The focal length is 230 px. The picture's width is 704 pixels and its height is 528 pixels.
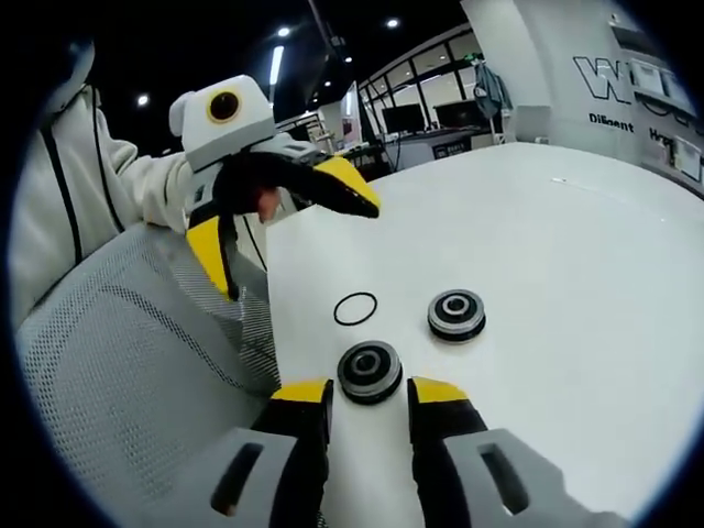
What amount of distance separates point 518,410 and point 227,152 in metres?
0.266

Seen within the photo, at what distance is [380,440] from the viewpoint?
0.110 meters

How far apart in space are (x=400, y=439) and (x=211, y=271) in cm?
13.6

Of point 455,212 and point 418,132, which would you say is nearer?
point 455,212

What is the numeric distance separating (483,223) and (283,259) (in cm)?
31.6

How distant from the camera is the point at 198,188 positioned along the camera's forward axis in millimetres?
125

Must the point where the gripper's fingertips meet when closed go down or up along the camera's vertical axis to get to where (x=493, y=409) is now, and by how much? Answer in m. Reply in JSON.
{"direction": "down", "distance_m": 0.020}

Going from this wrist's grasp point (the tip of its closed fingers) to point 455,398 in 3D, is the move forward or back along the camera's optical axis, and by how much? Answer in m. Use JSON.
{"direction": "back", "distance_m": 0.049}

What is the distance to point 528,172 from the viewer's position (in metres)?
0.417

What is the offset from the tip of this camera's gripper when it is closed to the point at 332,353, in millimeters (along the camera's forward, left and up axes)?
(55, 30, -7)

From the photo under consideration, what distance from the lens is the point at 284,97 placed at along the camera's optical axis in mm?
3638

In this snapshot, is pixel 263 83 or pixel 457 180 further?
pixel 263 83

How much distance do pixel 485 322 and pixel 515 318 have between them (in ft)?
0.088

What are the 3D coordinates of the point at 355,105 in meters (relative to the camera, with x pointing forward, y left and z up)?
(0.694, 0.030, 0.603)

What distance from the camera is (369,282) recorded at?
248mm

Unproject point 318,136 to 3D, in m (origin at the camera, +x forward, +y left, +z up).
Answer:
(3.777, 0.850, 2.487)

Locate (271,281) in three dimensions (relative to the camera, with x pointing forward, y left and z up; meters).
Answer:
(0.324, 0.137, -0.016)

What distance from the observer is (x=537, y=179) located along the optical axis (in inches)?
14.46

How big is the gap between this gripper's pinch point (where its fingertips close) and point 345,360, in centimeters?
2.8

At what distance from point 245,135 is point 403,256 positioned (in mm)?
209

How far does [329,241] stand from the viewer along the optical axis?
0.377m

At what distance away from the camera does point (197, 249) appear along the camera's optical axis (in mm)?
101

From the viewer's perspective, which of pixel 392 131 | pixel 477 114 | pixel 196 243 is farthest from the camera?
pixel 392 131

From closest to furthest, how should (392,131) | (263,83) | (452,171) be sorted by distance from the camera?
(452,171) → (392,131) → (263,83)

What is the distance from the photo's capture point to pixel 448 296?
0.170m

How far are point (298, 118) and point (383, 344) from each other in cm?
607.5

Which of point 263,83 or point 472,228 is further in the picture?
point 263,83
